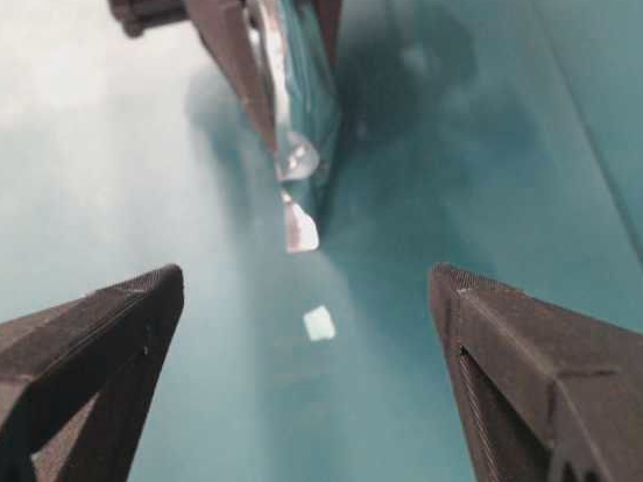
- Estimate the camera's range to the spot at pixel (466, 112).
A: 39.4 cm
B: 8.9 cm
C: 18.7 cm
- A
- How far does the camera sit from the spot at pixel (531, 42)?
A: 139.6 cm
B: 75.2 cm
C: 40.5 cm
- C
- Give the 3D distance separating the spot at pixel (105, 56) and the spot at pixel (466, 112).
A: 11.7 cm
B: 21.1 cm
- B
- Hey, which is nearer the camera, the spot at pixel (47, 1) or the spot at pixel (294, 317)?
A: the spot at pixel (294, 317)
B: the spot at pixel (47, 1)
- A
